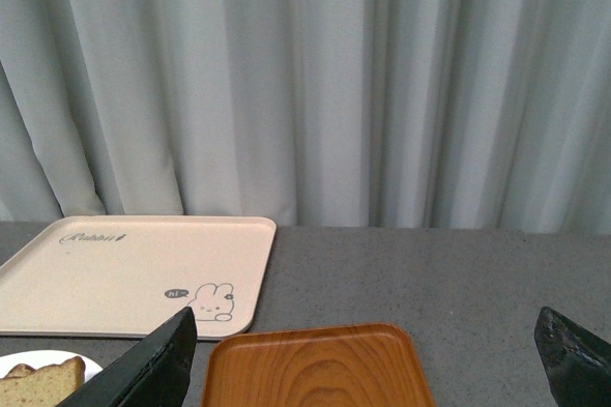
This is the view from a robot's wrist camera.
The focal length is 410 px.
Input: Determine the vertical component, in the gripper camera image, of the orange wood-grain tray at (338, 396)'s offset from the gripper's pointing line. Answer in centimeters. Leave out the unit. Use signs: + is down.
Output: +27.6
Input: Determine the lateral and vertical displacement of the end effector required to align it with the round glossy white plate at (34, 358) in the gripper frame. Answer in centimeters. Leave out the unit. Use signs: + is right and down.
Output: (-30.1, +25.5)
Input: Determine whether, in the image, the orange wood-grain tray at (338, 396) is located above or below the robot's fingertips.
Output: below
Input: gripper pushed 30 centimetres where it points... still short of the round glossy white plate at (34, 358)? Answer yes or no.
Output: no
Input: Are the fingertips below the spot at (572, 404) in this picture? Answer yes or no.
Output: no
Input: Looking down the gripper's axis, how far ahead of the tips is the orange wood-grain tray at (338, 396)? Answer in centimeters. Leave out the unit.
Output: 18.7
